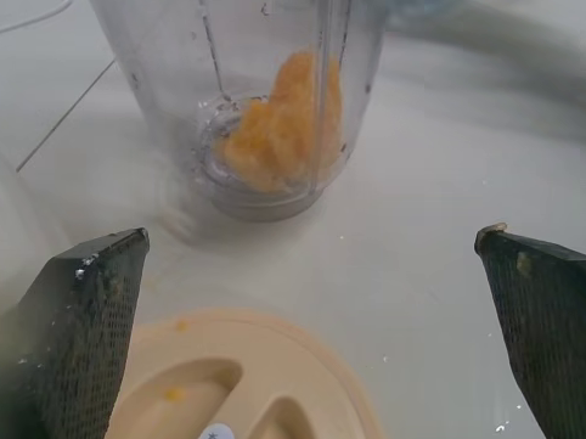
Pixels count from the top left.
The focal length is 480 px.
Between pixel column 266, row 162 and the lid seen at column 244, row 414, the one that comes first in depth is the lid seen at column 244, row 414.
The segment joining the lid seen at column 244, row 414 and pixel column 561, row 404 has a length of 121 mm.
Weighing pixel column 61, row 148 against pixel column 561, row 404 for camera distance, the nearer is pixel column 561, row 404.
